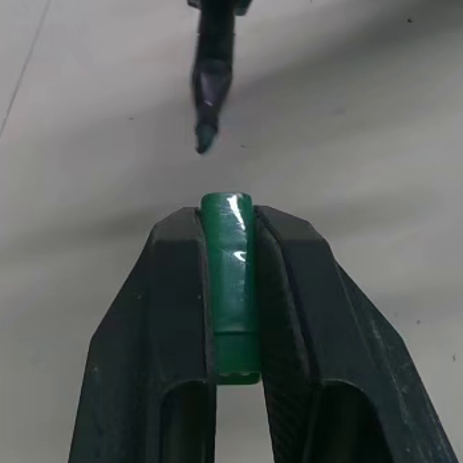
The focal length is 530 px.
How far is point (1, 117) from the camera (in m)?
0.356
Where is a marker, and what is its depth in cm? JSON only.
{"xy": [212, 36], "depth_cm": 13.2}
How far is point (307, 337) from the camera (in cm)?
6.5
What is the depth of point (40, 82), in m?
0.368
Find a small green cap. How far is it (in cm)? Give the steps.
Position in the image: (230, 276)
Endpoints: (226, 192), (234, 384)
Apparent span = √((234 - 226)² + (384 - 192)²) = 192 px
Real span ≈ 3.4 cm
Distance from the camera = focal length × real span / apparent span = 530 × 3.4 / 192 = 9.4 cm
